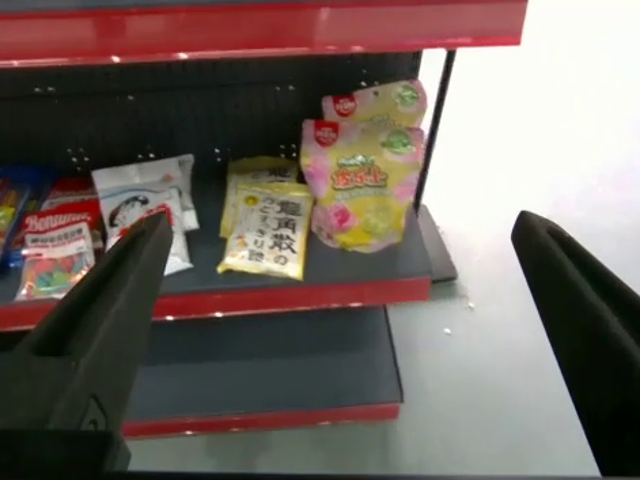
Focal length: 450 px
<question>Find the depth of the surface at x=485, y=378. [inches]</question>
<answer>43.1 in</answer>
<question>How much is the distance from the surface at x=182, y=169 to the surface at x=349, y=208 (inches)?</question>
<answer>12.6 in</answer>
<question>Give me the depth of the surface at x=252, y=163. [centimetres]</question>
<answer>83.1 cm</answer>
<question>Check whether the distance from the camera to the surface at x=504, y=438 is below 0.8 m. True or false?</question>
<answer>false</answer>
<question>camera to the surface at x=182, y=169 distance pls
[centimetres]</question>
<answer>78.9 cm</answer>
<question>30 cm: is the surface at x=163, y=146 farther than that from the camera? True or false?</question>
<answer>true</answer>
